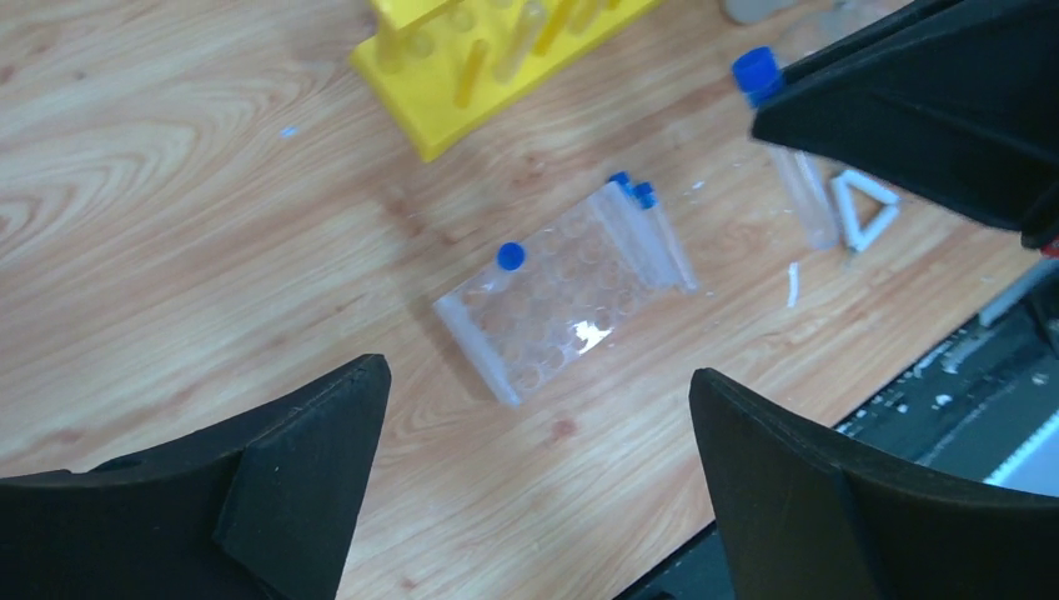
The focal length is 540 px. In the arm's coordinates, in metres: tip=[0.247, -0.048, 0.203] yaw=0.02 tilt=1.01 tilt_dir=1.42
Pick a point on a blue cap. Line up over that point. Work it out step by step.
Blue cap: pixel (756, 69)
Spot straight below the gripper: (458, 369)
Error right in the image ~ 0.062 m
Error up in the image ~ 0.091 m
Image right, in the arm's axes = (cos(yaw), sin(yaw)) = (cos(0.02), sin(0.02)) = (1.000, 0.020)
Image up, in the arm's axes = (-sin(yaw), cos(yaw)) = (-0.020, 1.000)
Move = error right * image right + error up * image up = 0.062 * (1.000, 0.020) + 0.091 * (-0.020, 1.000) = (0.060, 0.092) m
Goal = tip + move = (0.247, -0.048) + (0.060, 0.092) = (0.307, 0.044) m
Length of the move = sqrt(0.060**2 + 0.092**2) = 0.110 m
Lined up already (within 0.02 m)? 0.110 >= 0.02, so no
